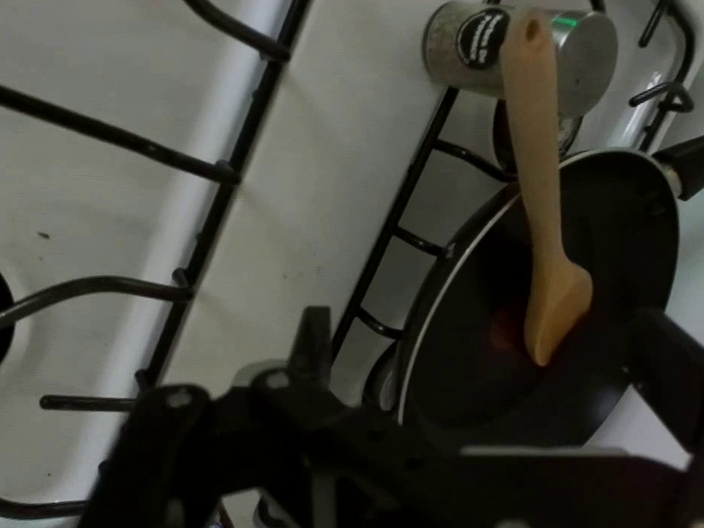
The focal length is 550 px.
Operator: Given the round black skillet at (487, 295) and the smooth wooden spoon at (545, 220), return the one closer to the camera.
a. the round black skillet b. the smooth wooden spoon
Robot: b
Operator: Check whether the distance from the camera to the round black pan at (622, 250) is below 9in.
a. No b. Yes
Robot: a
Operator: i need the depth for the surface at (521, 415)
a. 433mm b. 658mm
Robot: a
